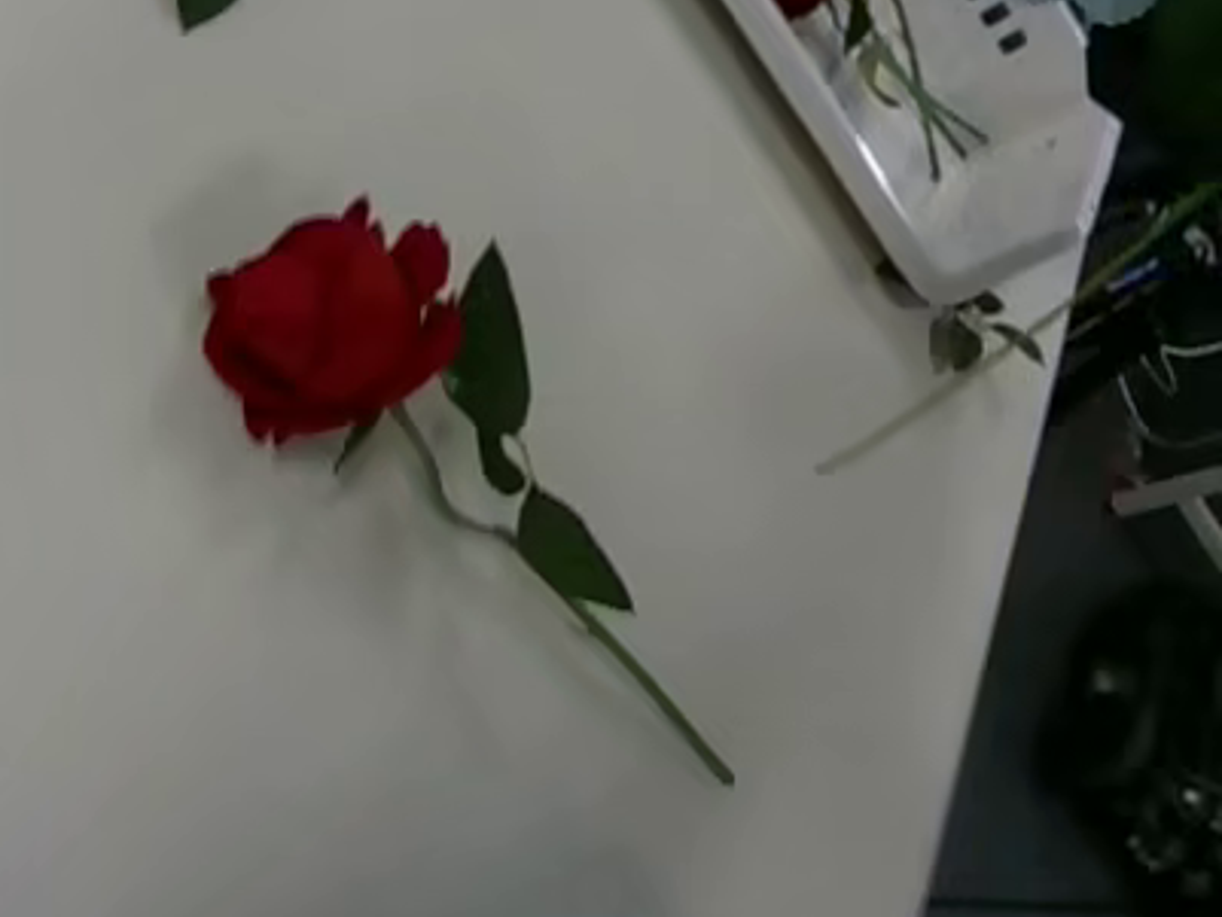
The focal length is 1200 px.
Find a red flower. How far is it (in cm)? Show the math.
Position in the image: (324, 327)
Opposite edges: (227, 382), (447, 257)
Size in the image = √((447 - 227)² + (382 - 257)²) = 253 px
True size ≈ 9.1 cm
Distance from the camera = focal length × true size / size in the image = 1200 × 9.1 / 253 = 43.2 cm
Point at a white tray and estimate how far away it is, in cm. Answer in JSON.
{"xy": [1046, 156], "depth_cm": 84.3}
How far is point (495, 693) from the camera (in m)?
0.460
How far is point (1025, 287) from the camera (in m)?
0.947
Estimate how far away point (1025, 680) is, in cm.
227.2
